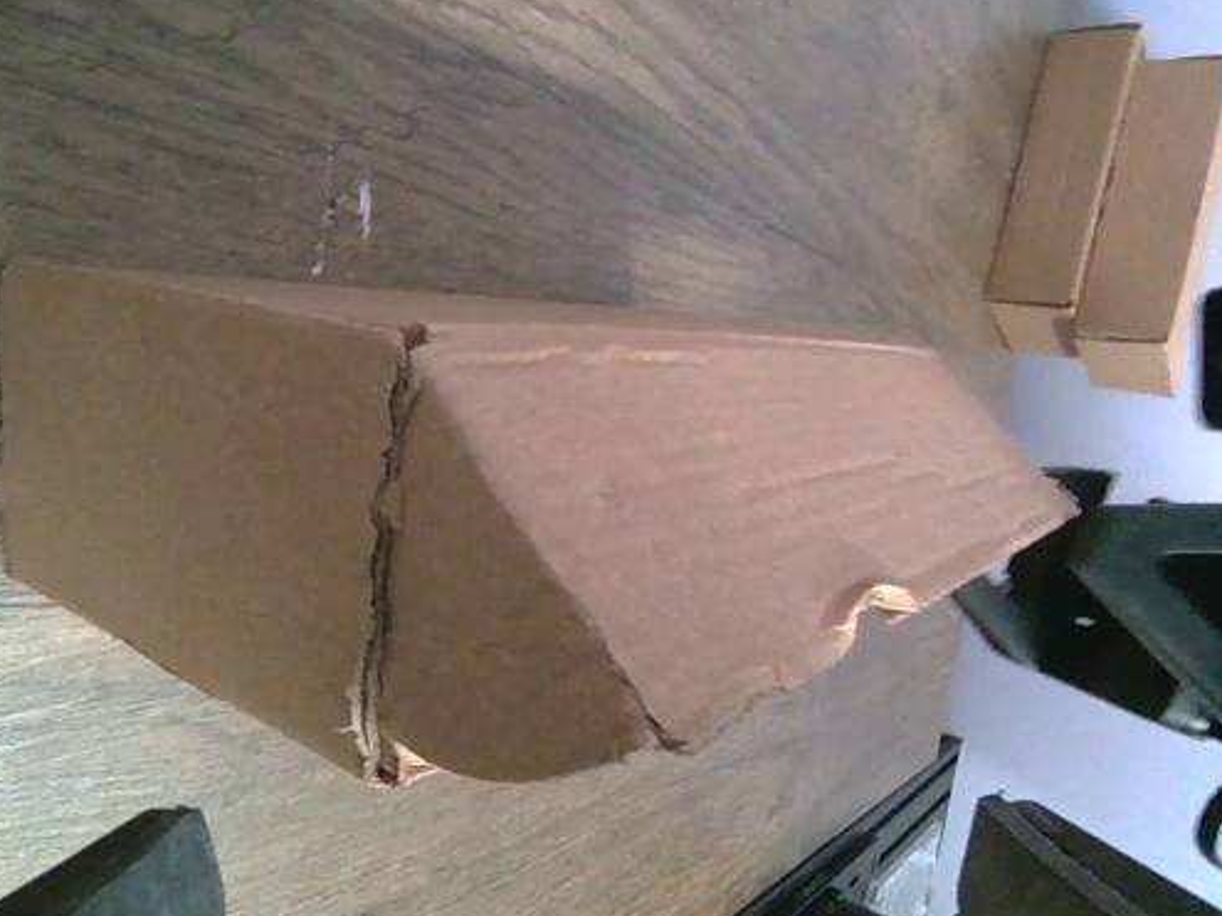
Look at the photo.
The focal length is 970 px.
gripper opening for the box at <1087, 67> (millimetres): 52
the box at <1087, 67> length (millimetres): 200
the cardboard at <485, 537> z distance from camera (millimetres): 94
the box at <1087, 67> camera depth (millimetres): 595
